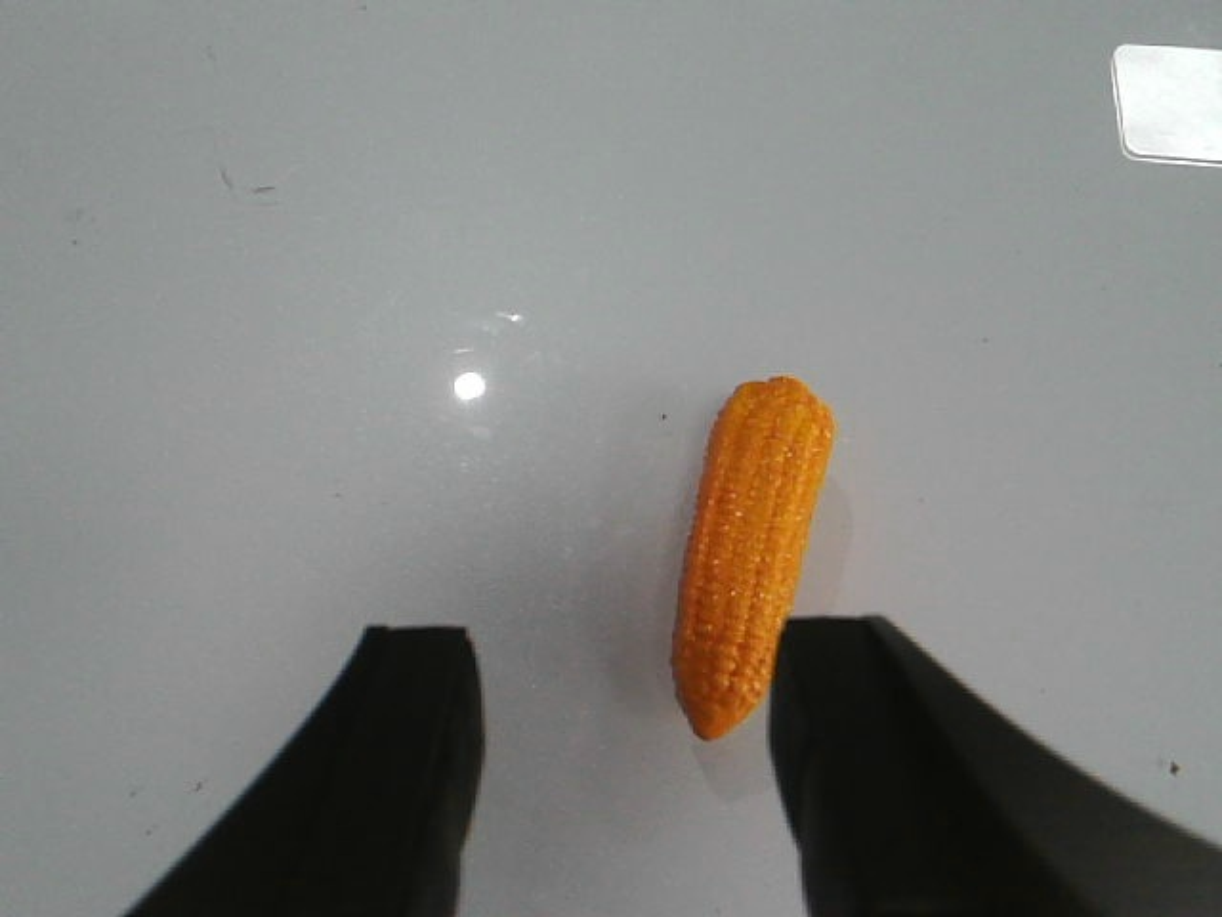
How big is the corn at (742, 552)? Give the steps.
Real size ~ 13.6 cm
Edges: (697, 735), (787, 377)
Apparent size = sqrt((787 - 697)**2 + (735 - 377)**2) = 369 px
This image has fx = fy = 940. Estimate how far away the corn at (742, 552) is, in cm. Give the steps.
Depth = focal length * real size / apparent size = 940 * 13.6 / 369 = 34.6 cm
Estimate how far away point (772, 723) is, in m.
0.112
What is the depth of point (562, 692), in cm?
34.9
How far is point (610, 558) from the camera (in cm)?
37.2
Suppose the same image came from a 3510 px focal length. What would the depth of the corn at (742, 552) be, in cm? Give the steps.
Depth = focal length * real size / apparent size = 3510 * 13.6 / 369 = 129.4 cm
